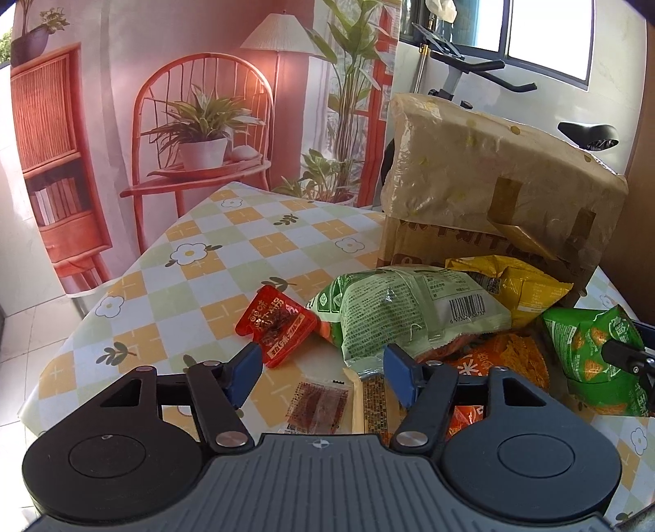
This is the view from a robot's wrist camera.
Prompt: the depth at the taped cardboard box at (x=483, y=192) in cm? A rough figure will do. Answer in JSON.
Response: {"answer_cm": 28}

Prompt: the depth at pixel (x=312, y=350) in cm? A rough figure will do. Answer in JSON.
Response: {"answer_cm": 30}

Prompt: the depth at the pale green bag at (x=409, y=311) in cm? A rough figure will do. Answer in JSON.
Response: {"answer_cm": 21}

Prompt: the depth at the red sachet at (x=276, y=327) in cm? A rough figure will do. Answer in JSON.
Response: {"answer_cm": 30}

Prompt: the depth at the yellow bag at (x=520, y=287) in cm? A rough figure will do. Answer in JSON.
Response: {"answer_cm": 23}

Prompt: the depth at the bench at (x=213, y=254) in cm? A rough figure will do. Answer in JSON.
Response: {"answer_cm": 41}

Prompt: Depth of pixel (x=366, y=431) from the viewer in cm? A rough figure will do. Answer in JSON.
Response: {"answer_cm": 20}

